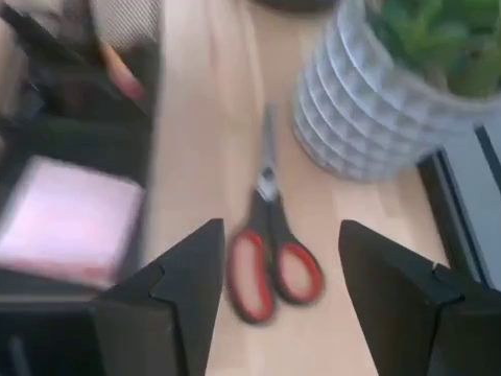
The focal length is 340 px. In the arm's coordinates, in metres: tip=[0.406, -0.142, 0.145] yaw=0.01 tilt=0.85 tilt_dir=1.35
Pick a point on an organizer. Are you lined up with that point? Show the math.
Organizer: at (70, 136)
Where the gripper would land if it went straight down: (207, 303)
Gap right in the picture: about -0.113 m
Gap up in the picture: about 0.116 m
Picture right, in the arm's axes = (cos(yaw), sin(yaw)) = (cos(0.01), sin(0.01)) = (1.000, 0.010)
Picture up, in the arm's axes = (-sin(yaw), cos(yaw)) = (-0.010, 1.000)
Move = gap right * picture right + gap up * picture up = -0.113 * (1.000, 0.010) + 0.116 * (-0.010, 1.000) = (-0.114, 0.115) m
Target = tip + move = (0.406, -0.142) + (-0.114, 0.115) = (0.292, -0.027) m
Length of the move = sqrt((-0.114)^2 + 0.115^2) = 0.162 m
Lined up (within 0.02 m)? 0.162 >= 0.02, so no
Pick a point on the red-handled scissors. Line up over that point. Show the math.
Red-handled scissors: at (270, 255)
Where the gripper would land if it went straight down: (207, 303)
Gap right in the picture: about 0.046 m
Gap up in the picture: about 0.036 m
Picture right, in the arm's axes = (cos(yaw), sin(yaw)) = (cos(0.01), sin(0.01)) = (1.000, 0.010)
Picture up, in the arm's axes = (-sin(yaw), cos(yaw)) = (-0.010, 1.000)
Move = gap right * picture right + gap up * picture up = 0.046 * (1.000, 0.010) + 0.036 * (-0.010, 1.000) = (0.046, 0.036) m
Target = tip + move = (0.406, -0.142) + (0.046, 0.036) = (0.452, -0.106) m
Length of the move = sqrt(0.046^2 + 0.036^2) = 0.058 m
Lined up before moving (within 0.02 m)? 0.058 >= 0.02, so no
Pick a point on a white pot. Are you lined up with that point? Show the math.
White pot: at (374, 104)
Where the gripper would land if it went straight down: (207, 303)
Gap right in the picture: about 0.086 m
Gap up in the picture: about 0.111 m
Picture right, in the arm's axes = (cos(yaw), sin(yaw)) = (cos(0.01), sin(0.01)) = (1.000, 0.010)
Picture up, in the arm's axes = (-sin(yaw), cos(yaw)) = (-0.010, 1.000)
Move = gap right * picture right + gap up * picture up = 0.086 * (1.000, 0.010) + 0.111 * (-0.010, 1.000) = (0.085, 0.112) m
Target = tip + move = (0.406, -0.142) + (0.085, 0.112) = (0.491, -0.030) m
Length of the move = sqrt(0.085^2 + 0.112^2) = 0.141 m
Lined up (within 0.02 m)? 0.141 >= 0.02, so no
